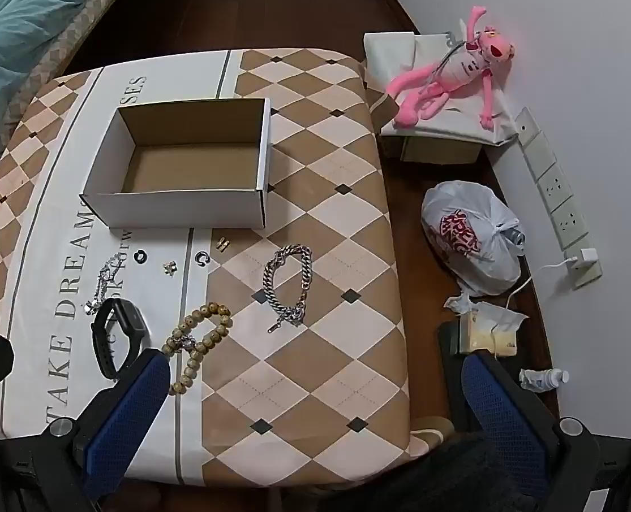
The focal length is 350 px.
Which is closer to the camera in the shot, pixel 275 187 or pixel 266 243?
pixel 266 243

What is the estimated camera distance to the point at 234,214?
0.322m

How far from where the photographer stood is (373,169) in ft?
1.288

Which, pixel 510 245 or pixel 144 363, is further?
pixel 510 245

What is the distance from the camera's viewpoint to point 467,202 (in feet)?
2.523

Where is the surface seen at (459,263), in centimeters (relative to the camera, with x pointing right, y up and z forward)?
(32.7, -1.8, 74.5)

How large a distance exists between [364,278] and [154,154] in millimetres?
286

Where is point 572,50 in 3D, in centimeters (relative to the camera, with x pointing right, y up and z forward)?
(53.8, 42.9, 48.4)

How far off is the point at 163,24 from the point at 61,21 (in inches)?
36.82

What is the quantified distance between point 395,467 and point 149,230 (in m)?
0.343

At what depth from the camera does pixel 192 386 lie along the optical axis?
28.6 centimetres

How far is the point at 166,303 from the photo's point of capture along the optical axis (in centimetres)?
31.3

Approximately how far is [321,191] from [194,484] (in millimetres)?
325

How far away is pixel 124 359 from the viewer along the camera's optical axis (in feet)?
0.946

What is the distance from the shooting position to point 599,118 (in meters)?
0.471

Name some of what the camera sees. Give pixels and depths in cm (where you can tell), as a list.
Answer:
- checked cloth (319, 365): 30.3 cm
- silver necklace (104, 283)
- white plastic bag (472, 235): 67.4 cm
- wooden bead bracelet (197, 337)
- black smart band (118, 334)
- wall power strip (557, 196): 63.9 cm

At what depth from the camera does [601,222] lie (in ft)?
1.695

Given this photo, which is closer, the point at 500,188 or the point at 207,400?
the point at 207,400
